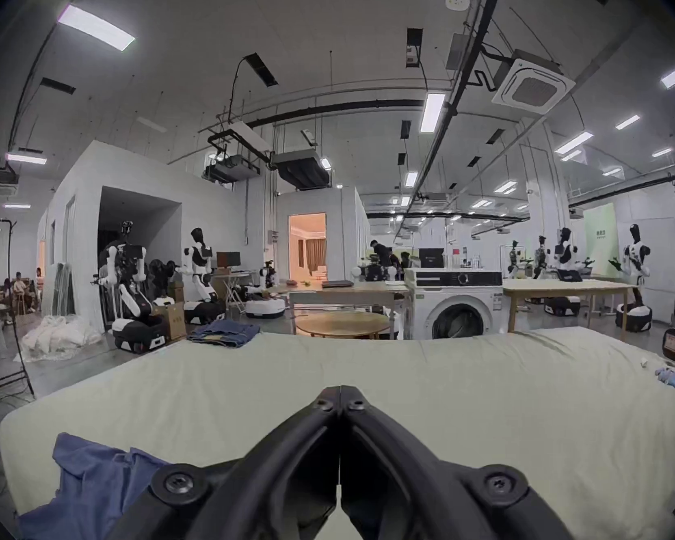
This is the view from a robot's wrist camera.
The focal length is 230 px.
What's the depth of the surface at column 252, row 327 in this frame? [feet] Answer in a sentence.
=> The camera is separated from the surface at column 252, row 327 by 3.3 feet.
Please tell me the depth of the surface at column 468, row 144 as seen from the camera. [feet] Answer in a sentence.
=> In this image, the depth of the surface at column 468, row 144 is roughly 22.0 feet.
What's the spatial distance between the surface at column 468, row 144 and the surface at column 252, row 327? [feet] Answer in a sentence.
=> Going straight from the surface at column 468, row 144 to the surface at column 252, row 327 covers 29.5 feet.
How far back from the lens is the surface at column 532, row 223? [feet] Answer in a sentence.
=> Measured from the camera, the surface at column 532, row 223 is 16.4 feet away.
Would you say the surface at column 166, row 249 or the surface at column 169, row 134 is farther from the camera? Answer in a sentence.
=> Comparing the surface at column 169, row 134 and the surface at column 166, row 249, the more distant object is the surface at column 169, row 134.
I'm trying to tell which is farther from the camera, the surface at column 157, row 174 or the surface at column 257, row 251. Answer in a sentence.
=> In terms of distance to the camera, between the surface at column 157, row 174 and the surface at column 257, row 251 the larger belongs to the surface at column 257, row 251.
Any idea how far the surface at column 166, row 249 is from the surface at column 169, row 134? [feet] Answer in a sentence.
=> The distance separating the surface at column 166, row 249 and the surface at column 169, row 134 is roughly 12.7 feet.
